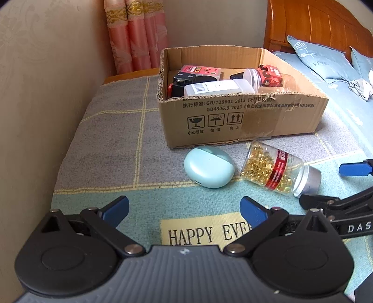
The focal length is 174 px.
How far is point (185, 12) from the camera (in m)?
0.848
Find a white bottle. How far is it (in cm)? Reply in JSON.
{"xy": [216, 87], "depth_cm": 19.2}
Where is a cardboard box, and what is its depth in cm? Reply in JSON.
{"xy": [245, 116], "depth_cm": 20.0}
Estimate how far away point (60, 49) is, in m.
0.231
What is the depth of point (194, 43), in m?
1.037
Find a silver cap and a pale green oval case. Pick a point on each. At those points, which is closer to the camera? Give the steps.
Silver cap: at (310, 181), depth ≈ 14.6 cm
Pale green oval case: at (209, 166), depth ≈ 18.8 cm
Comparison: 14.6 < 18.8
Closer to the camera: silver cap
